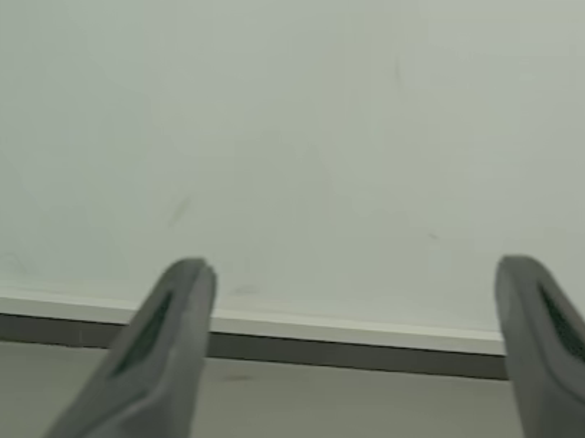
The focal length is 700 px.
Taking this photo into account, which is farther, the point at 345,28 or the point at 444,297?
the point at 444,297

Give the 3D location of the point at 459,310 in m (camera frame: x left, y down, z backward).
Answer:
(-0.198, 0.109, -0.816)

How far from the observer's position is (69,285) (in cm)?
78.9

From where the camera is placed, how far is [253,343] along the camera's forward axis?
82.8 cm

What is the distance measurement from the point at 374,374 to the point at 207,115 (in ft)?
1.25

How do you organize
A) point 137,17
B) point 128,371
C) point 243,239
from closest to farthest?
1. point 128,371
2. point 137,17
3. point 243,239

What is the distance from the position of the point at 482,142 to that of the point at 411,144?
73mm

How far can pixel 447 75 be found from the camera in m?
0.68

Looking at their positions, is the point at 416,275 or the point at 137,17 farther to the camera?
the point at 416,275

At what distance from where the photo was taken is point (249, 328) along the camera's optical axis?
81.1 cm

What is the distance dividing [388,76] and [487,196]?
0.17 meters

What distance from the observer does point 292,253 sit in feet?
2.54

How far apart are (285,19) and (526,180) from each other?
30.5cm

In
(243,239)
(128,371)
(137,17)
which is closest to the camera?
(128,371)

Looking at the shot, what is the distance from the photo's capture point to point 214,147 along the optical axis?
27.96 inches

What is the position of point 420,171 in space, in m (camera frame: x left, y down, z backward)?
(-0.134, -0.049, -0.725)

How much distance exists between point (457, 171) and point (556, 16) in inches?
7.08

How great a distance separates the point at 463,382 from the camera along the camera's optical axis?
2.823ft

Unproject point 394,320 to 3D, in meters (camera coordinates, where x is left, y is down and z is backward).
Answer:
(-0.122, 0.121, -0.821)

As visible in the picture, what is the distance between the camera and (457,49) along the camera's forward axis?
0.66 m

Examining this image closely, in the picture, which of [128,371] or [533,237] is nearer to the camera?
[128,371]

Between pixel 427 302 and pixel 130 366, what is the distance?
74.6cm

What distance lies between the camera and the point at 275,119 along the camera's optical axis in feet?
2.29
